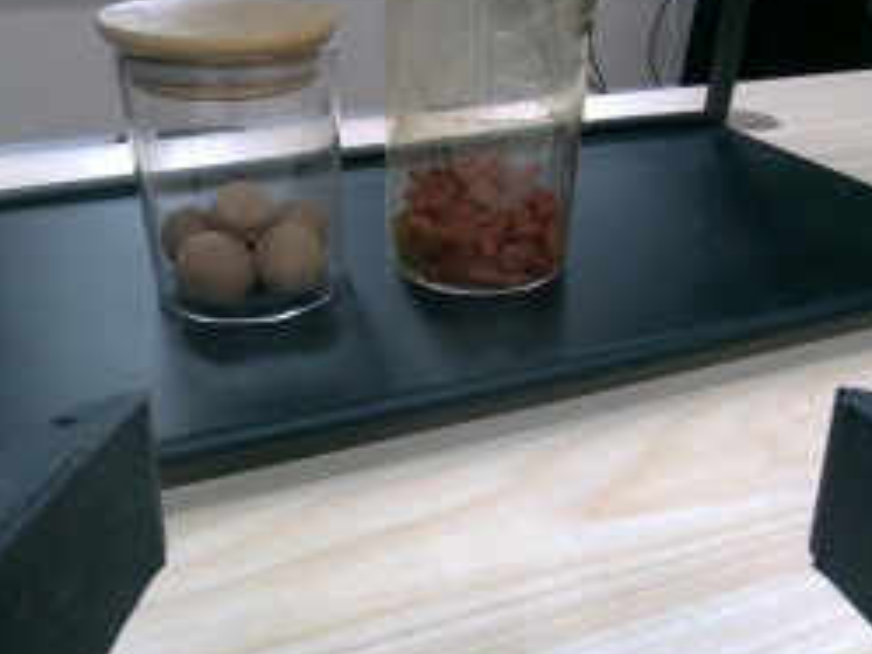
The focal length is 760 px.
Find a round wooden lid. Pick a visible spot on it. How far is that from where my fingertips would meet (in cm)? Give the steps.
Where the fingertips would meet: at (490, 417), depth ≈ 11.4 cm
Round wooden lid: at (194, 26), depth ≈ 20.3 cm
Ahead = object depth − fingertip depth = 20.3 − 11.4 = 8.9 cm
Right of the fingertips ≈ -7.2 cm
Down from the fingertips ≈ -9.9 cm
Total distance = √(ahead² + right² + down²) = √(8.9² + (-7.2)² + (-9.9)²) = 15.1 cm
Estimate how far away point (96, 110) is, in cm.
149.2
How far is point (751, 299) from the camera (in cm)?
25.6
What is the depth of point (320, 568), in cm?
16.9
